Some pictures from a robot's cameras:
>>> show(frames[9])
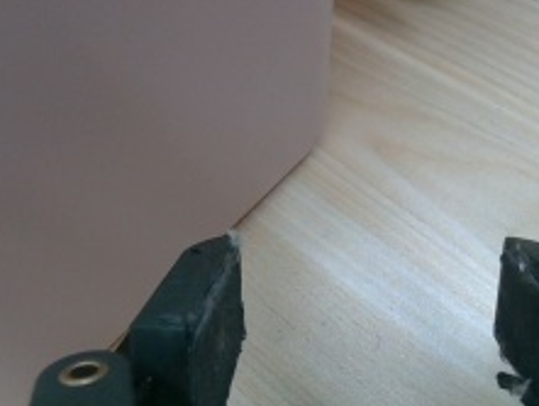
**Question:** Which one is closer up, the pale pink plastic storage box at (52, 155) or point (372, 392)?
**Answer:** pale pink plastic storage box at (52, 155)

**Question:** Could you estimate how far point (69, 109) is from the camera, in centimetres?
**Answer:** 10.1

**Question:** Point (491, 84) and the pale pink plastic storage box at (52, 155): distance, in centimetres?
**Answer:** 17.2

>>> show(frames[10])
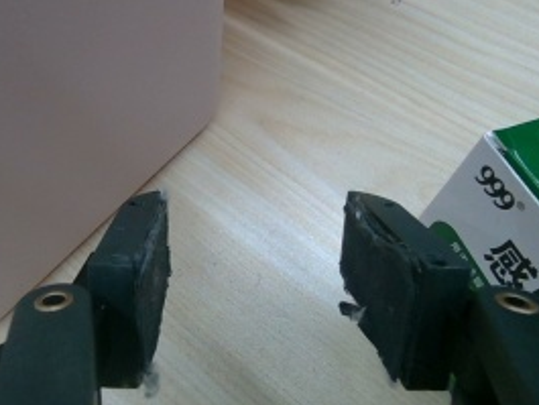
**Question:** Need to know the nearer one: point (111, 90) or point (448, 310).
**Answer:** point (448, 310)

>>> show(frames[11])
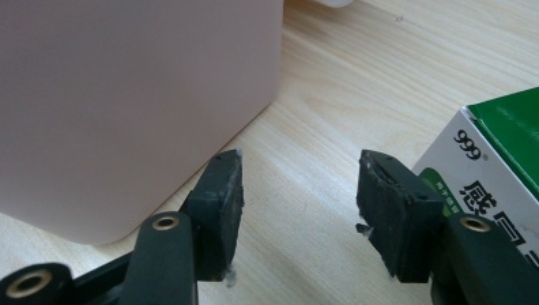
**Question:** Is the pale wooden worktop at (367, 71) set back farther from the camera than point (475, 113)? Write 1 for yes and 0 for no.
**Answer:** 1

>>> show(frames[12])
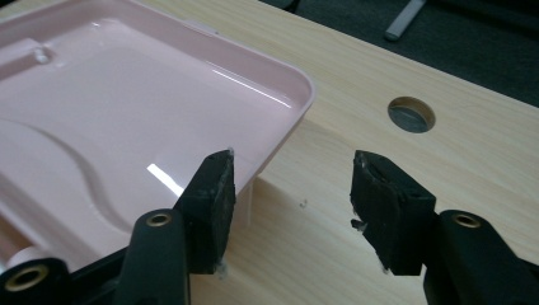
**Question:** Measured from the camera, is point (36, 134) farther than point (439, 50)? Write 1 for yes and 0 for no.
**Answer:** 0

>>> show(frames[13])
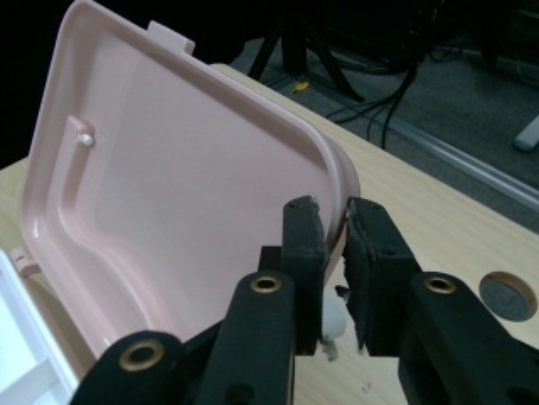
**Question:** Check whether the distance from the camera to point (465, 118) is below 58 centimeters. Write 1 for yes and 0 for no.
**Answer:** 0

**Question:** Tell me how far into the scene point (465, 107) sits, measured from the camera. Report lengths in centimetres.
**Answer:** 143.3

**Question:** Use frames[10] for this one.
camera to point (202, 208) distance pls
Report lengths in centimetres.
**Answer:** 17.3

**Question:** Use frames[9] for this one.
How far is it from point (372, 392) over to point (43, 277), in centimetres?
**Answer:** 8.8

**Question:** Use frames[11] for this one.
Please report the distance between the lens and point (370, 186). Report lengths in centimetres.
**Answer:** 8.8

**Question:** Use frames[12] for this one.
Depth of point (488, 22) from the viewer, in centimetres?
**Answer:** 135.6

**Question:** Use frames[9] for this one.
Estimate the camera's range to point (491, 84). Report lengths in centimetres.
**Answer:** 20.9

